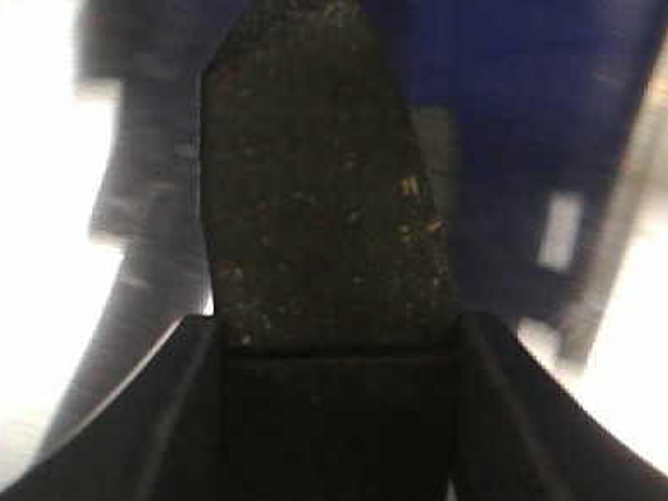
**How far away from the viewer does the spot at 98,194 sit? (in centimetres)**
40.6

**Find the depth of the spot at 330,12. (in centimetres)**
12.1

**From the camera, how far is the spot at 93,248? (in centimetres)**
38.5

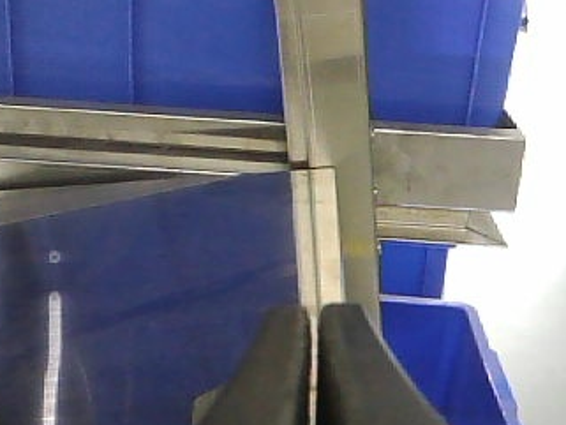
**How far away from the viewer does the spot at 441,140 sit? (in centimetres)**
71.2

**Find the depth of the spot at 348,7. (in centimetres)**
61.6

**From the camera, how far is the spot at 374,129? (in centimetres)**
71.2

